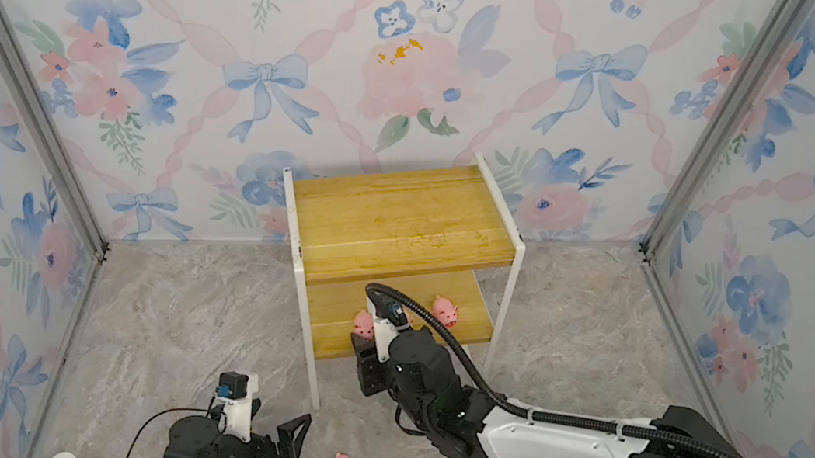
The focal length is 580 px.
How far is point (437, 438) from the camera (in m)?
0.67
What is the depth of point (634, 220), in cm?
121.8
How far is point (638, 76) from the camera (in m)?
0.97
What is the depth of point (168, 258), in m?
1.20
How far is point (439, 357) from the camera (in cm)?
65.6
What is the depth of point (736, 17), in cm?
89.0
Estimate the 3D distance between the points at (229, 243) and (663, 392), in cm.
87.2
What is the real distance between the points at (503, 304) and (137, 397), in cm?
63.1
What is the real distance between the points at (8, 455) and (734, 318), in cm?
125.7
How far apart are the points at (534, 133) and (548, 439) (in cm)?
67.4
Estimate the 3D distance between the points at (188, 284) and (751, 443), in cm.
104.5
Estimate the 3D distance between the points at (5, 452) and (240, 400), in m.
0.47
